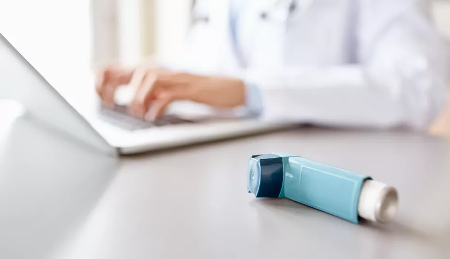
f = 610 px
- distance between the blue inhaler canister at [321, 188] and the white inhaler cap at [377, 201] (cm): 3.5
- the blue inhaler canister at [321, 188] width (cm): 2.6
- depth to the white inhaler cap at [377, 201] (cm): 36.0
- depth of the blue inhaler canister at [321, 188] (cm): 37.5
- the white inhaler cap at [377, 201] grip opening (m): 0.026
